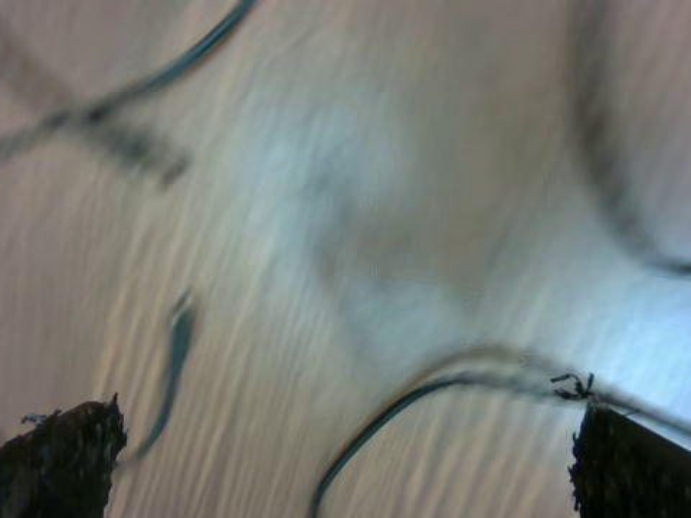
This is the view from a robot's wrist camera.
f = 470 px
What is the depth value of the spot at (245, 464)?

9.3 inches.

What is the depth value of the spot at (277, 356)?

8.7 inches.

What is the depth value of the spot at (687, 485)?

2.6 inches.

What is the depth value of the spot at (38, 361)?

9.6 inches.

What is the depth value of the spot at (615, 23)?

6.7 inches.

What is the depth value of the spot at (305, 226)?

8.1 inches.

